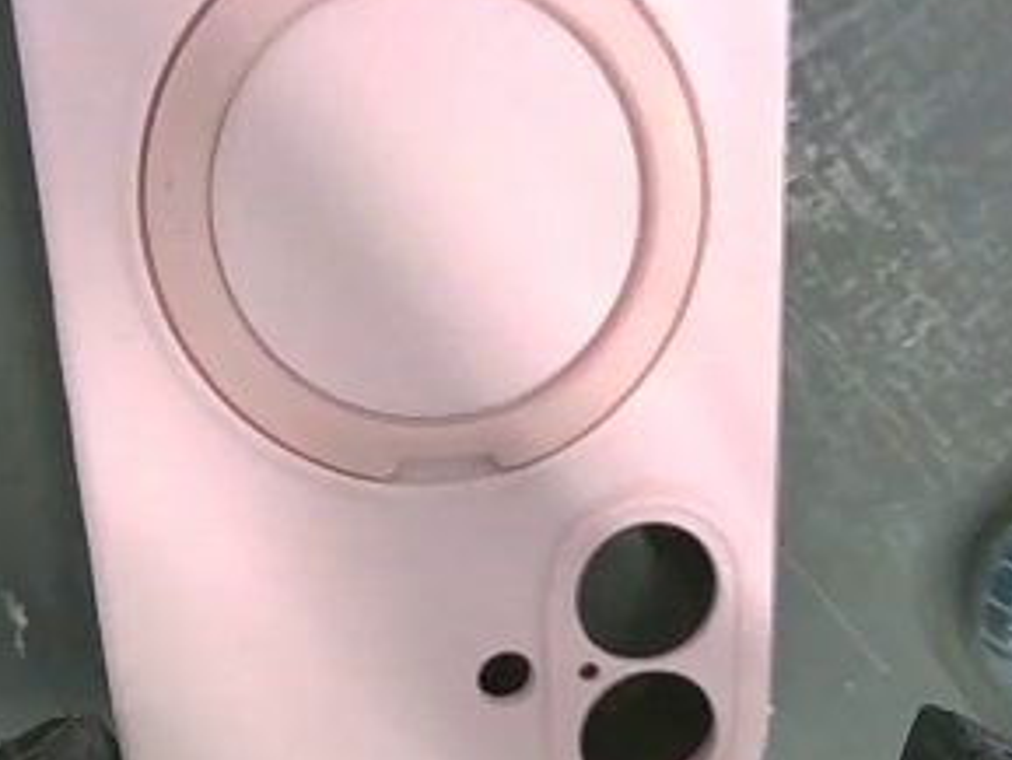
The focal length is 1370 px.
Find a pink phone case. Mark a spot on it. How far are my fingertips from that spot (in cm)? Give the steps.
Where the fingertips would meet: pixel (503, 753), depth ≈ 14.9 cm
Pink phone case: pixel (407, 260), depth ≈ 13.7 cm
Forward = object depth - fingertip depth = 13.7 - 14.9 = -1.2 cm
Right of the fingertips ≈ -1.0 cm
Down from the fingertips ≈ -5.1 cm
Distance = √(forward² + right² + down²) = √((-1.2)² + (-1.0)² + (-5.1)²) = 5.3 cm
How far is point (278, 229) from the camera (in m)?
0.134
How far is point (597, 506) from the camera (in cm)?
14.9
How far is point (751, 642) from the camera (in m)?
0.158
